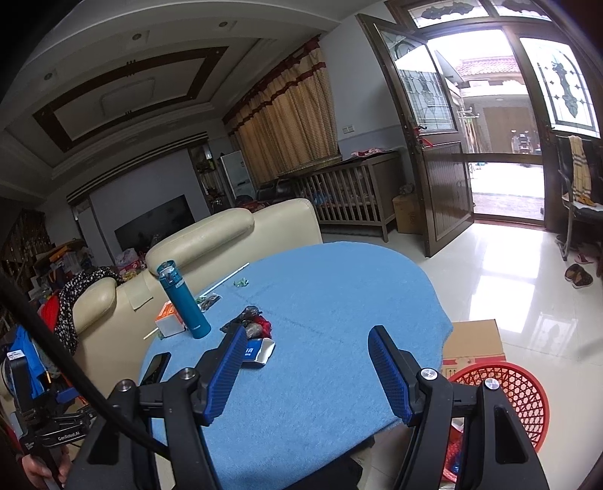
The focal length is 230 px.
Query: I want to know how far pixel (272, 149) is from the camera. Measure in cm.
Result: 379.5 cm.
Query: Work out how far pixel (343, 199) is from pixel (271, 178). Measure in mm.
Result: 2302 mm.
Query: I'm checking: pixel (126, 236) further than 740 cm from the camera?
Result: Nope.
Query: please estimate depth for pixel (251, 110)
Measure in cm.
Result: 361.6 cm.
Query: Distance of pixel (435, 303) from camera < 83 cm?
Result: Yep.
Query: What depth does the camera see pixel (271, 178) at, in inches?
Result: 166.3 in.
